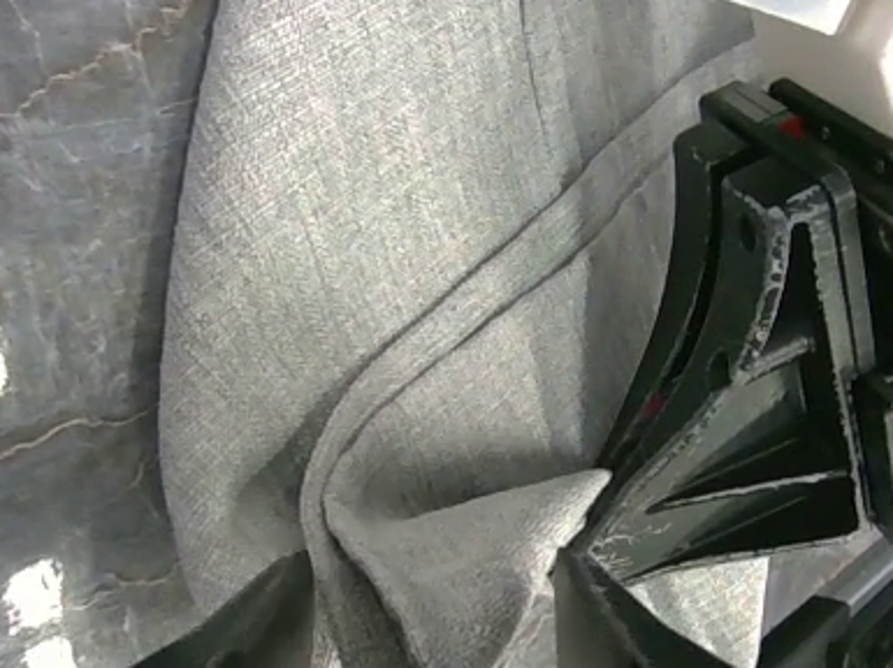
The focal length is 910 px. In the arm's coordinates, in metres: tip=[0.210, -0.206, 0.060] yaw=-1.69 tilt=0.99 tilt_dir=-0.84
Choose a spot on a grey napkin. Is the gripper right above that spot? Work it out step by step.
Grey napkin: pixel (446, 100)
Spot straight below the gripper: (267, 523)
Offset right in the picture ≈ 0.047 m
Offset up in the picture ≈ 0.085 m
Picture right, in the arm's axes = (cos(yaw), sin(yaw)) = (cos(-1.69), sin(-1.69)) = (-0.119, -0.993)
Picture up, in the arm's axes = (-sin(yaw), cos(yaw)) = (0.993, -0.119)
Move = offset right × picture right + offset up × picture up = 0.047 × (-0.119, -0.993) + 0.085 × (0.993, -0.119) = (0.079, -0.057) m
Goal = tip + move = (0.210, -0.206) + (0.079, -0.057) = (0.289, -0.263) m
Length of the move = √(0.079² + (-0.057)²) = 0.097 m
Lined up (within 0.02 m)? 0.097 ≥ 0.02, so no
